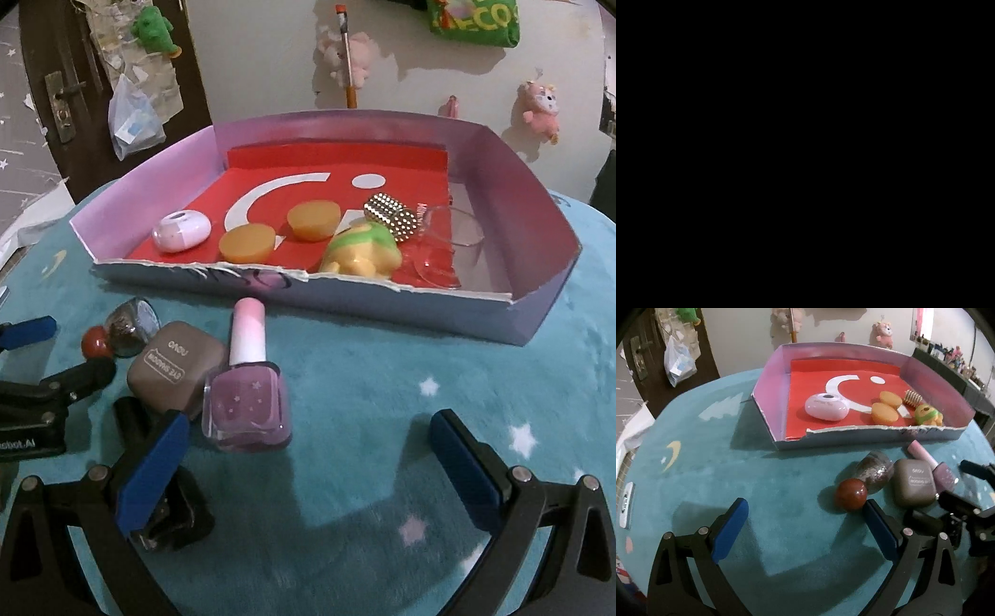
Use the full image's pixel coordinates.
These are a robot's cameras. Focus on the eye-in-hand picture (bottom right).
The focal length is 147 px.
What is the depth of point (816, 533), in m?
0.104
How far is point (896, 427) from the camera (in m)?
0.111
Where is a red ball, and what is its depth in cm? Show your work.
Position in the image: (851, 494)
Endpoints: (843, 509), (859, 479)
Apparent span = sqrt((859 - 843)^2 + (509 - 479)^2) = 34 px
Physical span ≈ 2.5 cm
Depth = focal length * physical span / apparent span = 147 * 2.5 / 34 = 10.8 cm
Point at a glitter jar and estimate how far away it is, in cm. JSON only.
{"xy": [875, 471], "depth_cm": 10.6}
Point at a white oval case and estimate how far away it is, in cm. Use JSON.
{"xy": [826, 407], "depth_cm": 15.0}
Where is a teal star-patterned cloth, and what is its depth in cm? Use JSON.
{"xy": [710, 462], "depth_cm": 15.1}
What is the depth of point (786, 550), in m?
0.097
